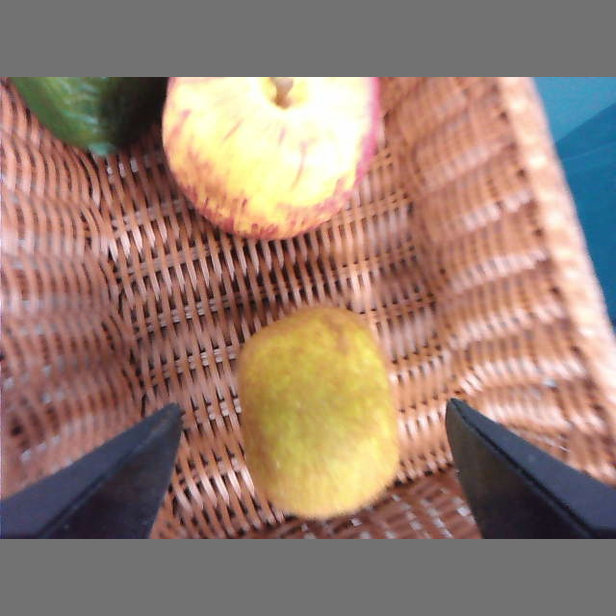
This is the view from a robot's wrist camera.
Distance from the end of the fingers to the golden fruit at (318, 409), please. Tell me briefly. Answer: roughly 0.7 in
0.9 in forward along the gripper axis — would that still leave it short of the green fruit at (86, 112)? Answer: Yes
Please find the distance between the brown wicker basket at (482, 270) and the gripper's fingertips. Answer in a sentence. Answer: The fingertips are 3.6 in from the brown wicker basket at (482, 270).
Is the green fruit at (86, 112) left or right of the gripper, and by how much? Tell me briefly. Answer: 3.1 in to the left.
